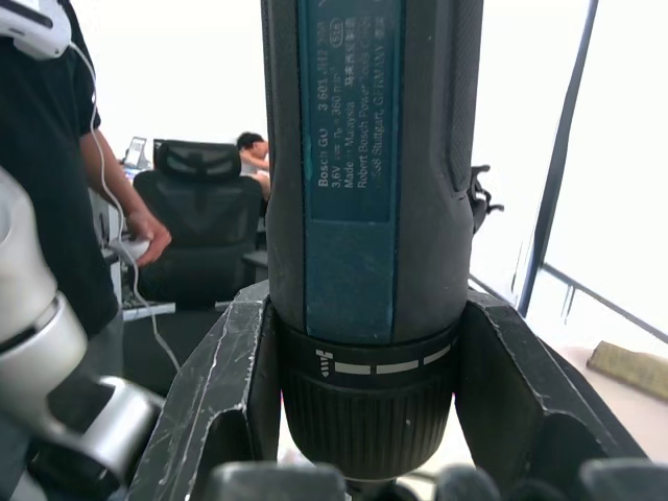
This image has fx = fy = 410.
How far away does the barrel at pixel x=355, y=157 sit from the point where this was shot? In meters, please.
Roughly 0.062 m.
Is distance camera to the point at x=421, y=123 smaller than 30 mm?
No.
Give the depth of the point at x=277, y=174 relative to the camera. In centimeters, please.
Roughly 6.8 cm.
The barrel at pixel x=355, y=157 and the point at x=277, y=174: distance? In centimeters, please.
Roughly 1.4 cm.
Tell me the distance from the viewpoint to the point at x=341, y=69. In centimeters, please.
Roughly 6.0 cm.
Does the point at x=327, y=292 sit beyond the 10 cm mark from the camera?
No.
